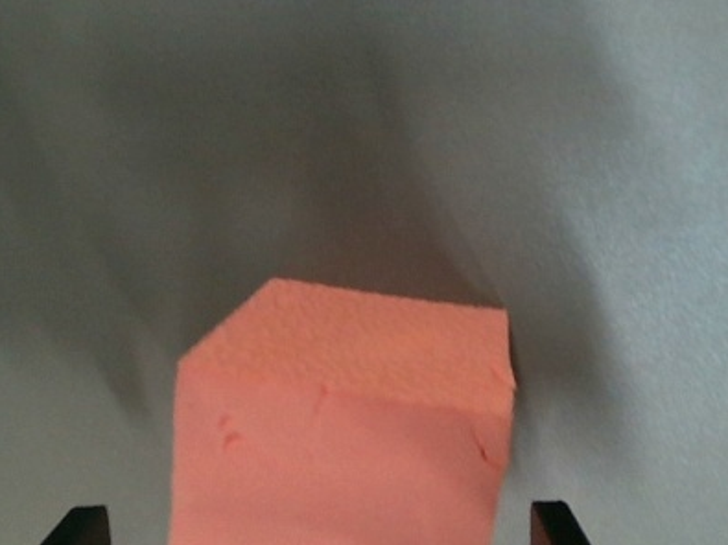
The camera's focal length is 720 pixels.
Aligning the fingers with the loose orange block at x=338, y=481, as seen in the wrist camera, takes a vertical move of 1.1 in up.
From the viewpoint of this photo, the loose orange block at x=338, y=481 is 4.6 in away.
